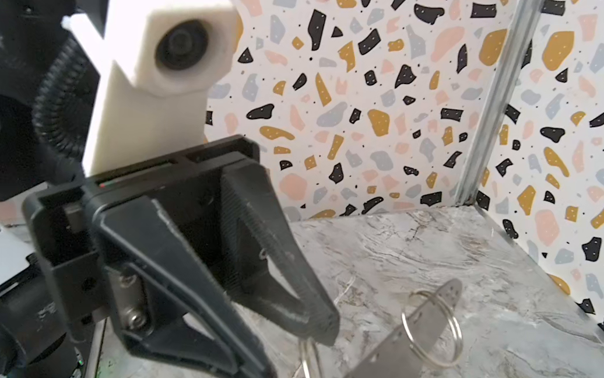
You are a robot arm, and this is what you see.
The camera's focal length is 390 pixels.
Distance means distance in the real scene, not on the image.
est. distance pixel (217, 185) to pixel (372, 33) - 59.9 centimetres.
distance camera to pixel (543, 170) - 71.4 centimetres.
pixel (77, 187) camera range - 16.0 centimetres.
